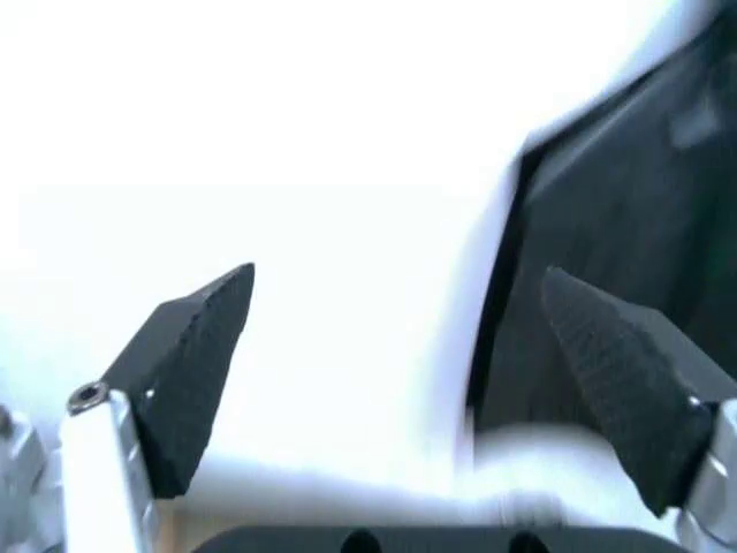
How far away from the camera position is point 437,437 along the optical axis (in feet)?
1.64

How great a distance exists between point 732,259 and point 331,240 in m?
0.42

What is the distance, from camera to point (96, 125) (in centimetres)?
36.0

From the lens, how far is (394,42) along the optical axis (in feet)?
1.15

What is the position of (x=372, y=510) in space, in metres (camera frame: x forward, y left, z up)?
(0.537, -0.011, -0.251)

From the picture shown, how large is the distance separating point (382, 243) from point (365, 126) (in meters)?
0.10

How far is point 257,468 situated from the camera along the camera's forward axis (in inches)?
19.87

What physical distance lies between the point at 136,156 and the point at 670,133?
0.53 m

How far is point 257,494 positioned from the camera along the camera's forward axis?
520mm

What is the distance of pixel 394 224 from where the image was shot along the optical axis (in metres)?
0.41

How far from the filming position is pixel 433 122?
0.37 meters

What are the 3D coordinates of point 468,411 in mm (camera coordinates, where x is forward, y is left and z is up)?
(450, -124, -120)

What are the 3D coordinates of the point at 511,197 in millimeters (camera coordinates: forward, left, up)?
(402, -159, 66)

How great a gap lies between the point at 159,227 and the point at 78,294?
0.12m

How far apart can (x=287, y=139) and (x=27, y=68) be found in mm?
240

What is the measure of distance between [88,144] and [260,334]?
0.23m

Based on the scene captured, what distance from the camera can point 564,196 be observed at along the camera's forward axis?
36.4 centimetres

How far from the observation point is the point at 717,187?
366 mm
